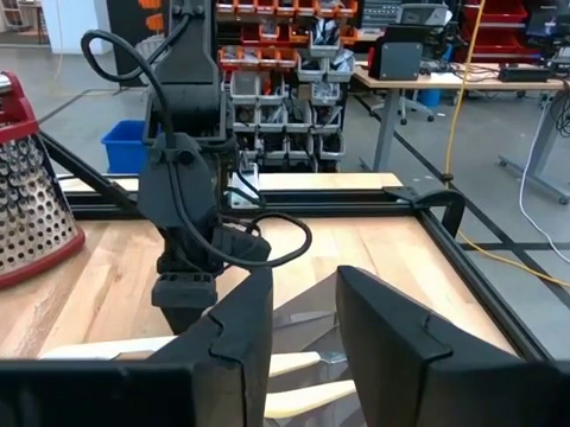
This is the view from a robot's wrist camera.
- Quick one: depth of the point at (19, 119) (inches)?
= 18
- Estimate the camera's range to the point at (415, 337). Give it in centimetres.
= 6
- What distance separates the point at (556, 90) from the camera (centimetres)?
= 248
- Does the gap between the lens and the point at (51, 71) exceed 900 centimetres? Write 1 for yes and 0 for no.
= 0
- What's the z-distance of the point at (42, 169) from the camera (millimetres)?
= 485
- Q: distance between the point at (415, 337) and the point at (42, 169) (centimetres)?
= 55
